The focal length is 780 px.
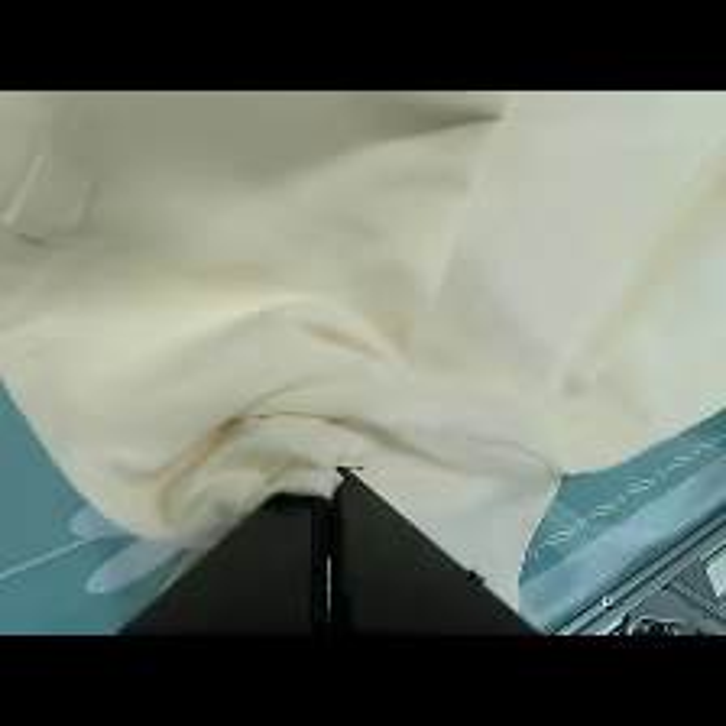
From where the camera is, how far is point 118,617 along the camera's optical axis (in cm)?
21.9

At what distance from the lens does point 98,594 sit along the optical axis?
212 mm

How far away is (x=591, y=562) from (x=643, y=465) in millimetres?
58

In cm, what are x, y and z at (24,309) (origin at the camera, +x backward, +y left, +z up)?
(-16.5, 6.7, 1.4)

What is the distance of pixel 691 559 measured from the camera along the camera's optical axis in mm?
484

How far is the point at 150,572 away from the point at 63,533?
1.28 inches

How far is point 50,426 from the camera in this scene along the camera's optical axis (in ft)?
0.56

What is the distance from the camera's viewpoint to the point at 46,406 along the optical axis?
0.17 m

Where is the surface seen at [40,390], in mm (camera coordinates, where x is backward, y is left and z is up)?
(-169, 65, -3)

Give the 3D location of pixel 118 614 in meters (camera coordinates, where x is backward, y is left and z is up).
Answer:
(-0.219, 0.062, -0.067)

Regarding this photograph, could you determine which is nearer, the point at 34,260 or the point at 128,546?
the point at 34,260

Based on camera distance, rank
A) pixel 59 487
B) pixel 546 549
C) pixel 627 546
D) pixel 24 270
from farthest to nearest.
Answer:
pixel 627 546
pixel 546 549
pixel 59 487
pixel 24 270

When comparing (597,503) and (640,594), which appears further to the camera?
(640,594)

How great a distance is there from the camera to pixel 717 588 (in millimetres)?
486

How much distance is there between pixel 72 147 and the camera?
15.7 cm

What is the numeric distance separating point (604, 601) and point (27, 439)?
0.36m

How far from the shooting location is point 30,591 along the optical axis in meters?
0.20

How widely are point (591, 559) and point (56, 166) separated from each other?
346 mm

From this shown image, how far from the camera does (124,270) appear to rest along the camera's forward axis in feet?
0.57

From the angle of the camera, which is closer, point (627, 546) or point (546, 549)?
point (546, 549)

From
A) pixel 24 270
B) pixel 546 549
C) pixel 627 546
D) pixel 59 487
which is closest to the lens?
pixel 24 270

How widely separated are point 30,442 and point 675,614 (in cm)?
41.3
